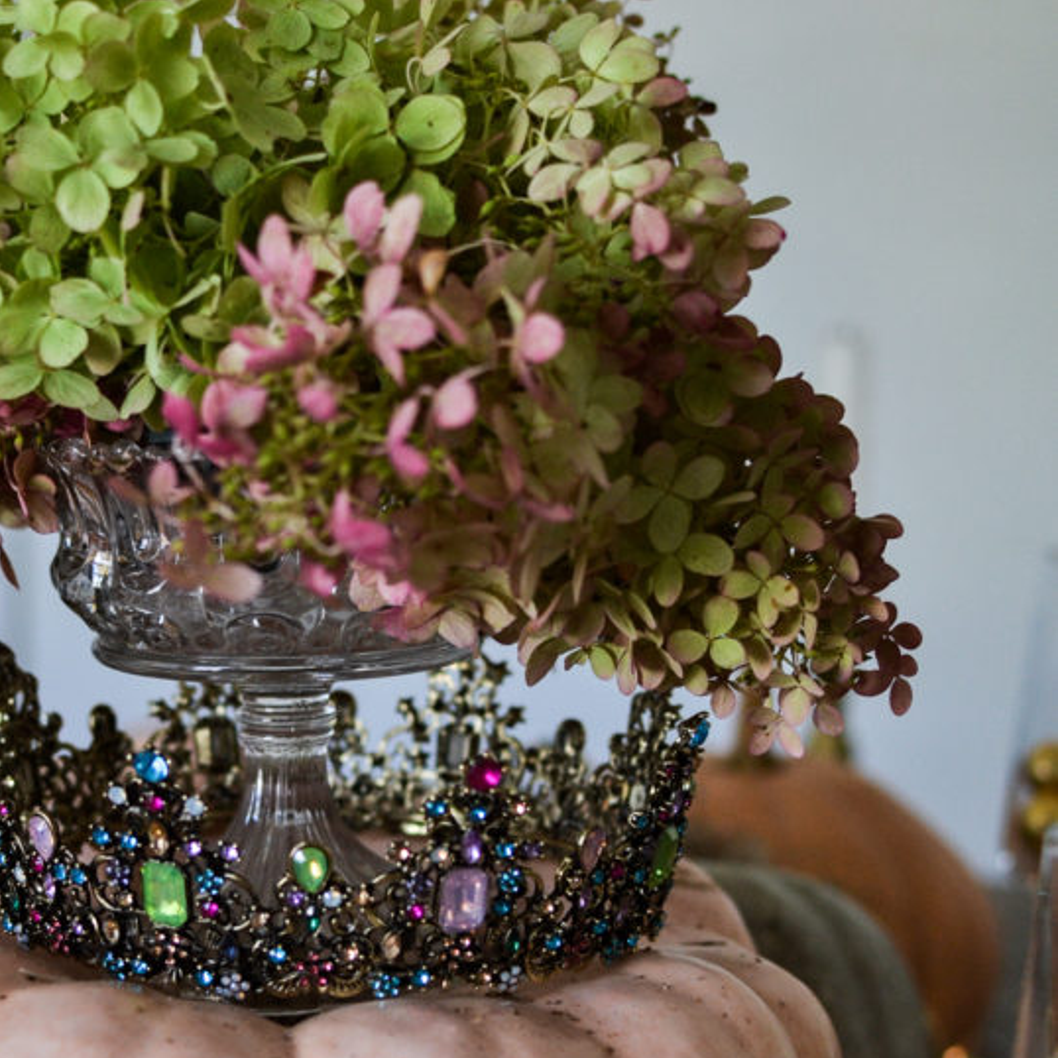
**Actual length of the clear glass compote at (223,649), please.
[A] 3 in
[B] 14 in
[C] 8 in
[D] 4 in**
D

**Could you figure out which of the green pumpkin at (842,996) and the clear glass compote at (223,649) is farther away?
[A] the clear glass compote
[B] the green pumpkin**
B

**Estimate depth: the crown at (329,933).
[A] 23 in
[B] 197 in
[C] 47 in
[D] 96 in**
A

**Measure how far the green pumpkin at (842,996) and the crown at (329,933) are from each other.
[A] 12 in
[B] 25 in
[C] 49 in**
A

